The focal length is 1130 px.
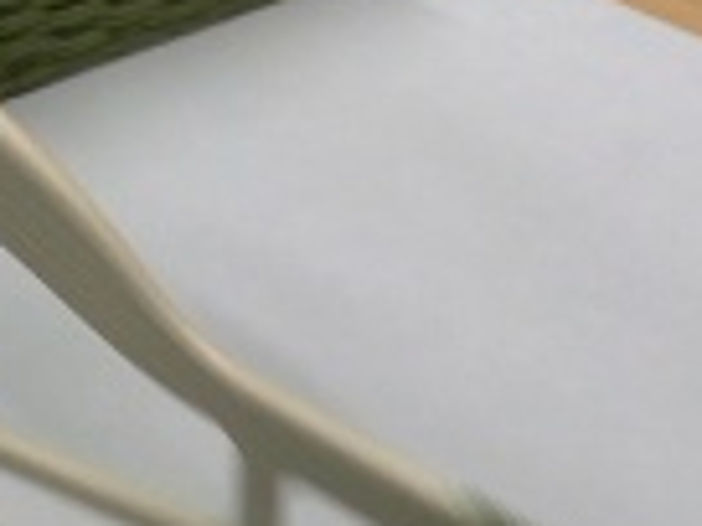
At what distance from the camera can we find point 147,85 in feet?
1.449

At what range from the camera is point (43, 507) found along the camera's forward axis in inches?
10.92

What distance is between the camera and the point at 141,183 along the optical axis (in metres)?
0.390

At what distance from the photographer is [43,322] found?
0.331 meters

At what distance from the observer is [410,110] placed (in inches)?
17.15

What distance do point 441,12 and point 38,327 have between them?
0.252 meters

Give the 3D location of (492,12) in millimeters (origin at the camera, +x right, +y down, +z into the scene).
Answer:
(61, -110, 503)

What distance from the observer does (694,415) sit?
1.042 ft

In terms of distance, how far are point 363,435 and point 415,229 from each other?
3.75 inches

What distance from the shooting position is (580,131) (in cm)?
43.0

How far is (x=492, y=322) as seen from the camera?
0.344m

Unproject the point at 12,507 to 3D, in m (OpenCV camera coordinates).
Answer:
(-0.086, 0.062, 0.277)

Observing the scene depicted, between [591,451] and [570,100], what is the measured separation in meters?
0.184

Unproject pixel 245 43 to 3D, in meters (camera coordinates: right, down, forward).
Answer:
(-0.045, -0.091, 0.470)

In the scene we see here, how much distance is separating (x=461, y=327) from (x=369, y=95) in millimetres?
136

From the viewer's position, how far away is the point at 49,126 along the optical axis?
414 millimetres
